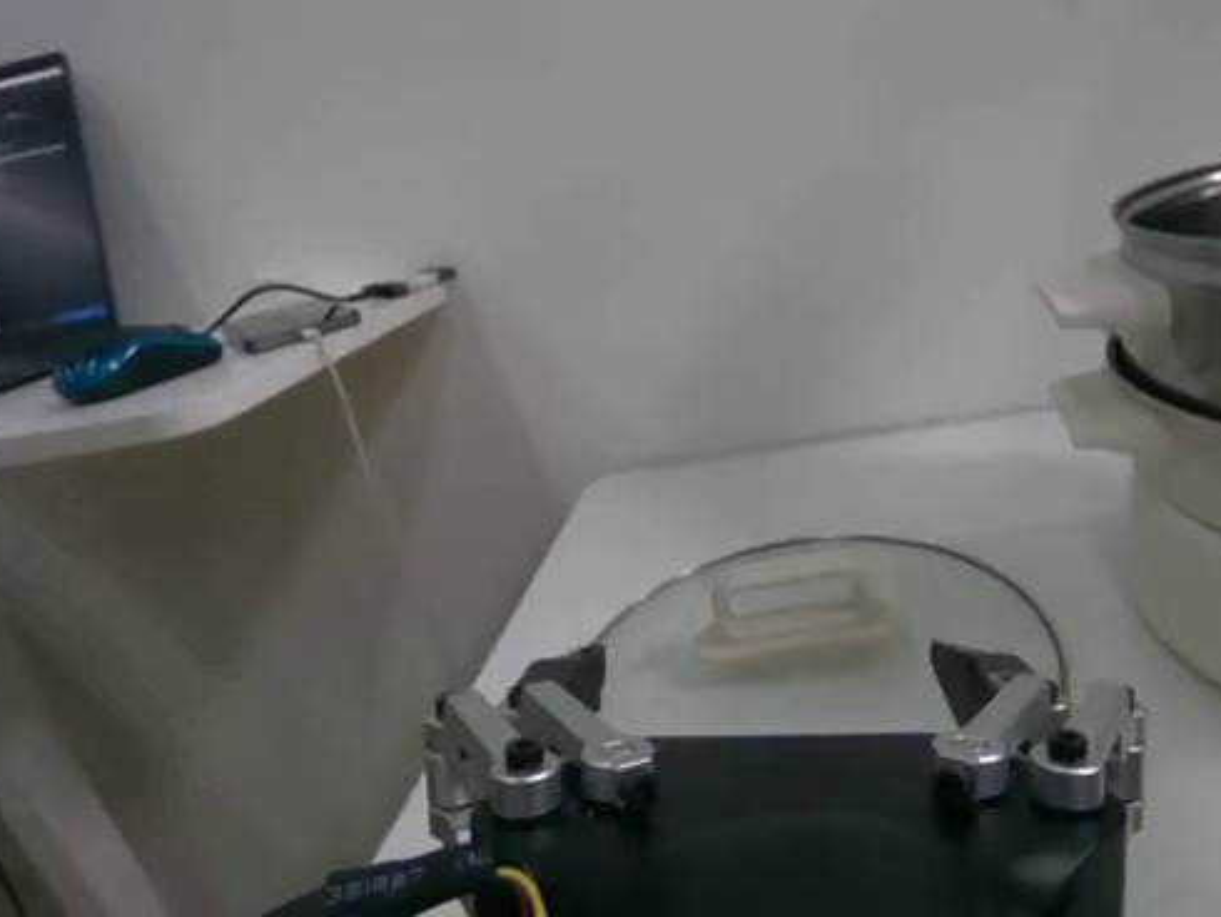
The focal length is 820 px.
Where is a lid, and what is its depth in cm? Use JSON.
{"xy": [773, 644], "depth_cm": 45.1}
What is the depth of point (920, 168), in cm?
67.6
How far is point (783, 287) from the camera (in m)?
0.726
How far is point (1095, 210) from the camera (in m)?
0.674
